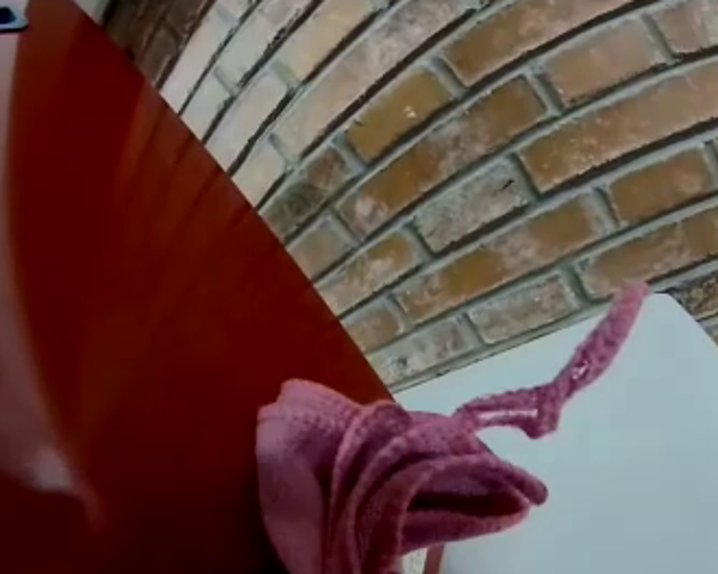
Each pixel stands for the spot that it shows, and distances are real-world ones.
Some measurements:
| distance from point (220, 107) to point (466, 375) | 17.7 inches |
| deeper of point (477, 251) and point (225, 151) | point (225, 151) |
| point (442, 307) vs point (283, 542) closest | point (283, 542) |
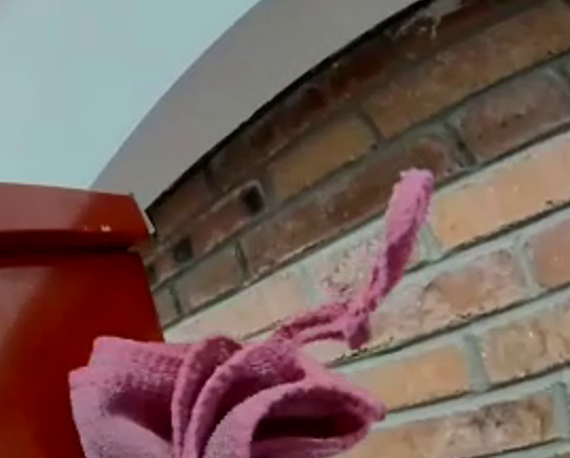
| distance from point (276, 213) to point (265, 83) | 5.0 inches |
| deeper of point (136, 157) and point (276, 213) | point (276, 213) |
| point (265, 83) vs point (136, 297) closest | point (136, 297) |
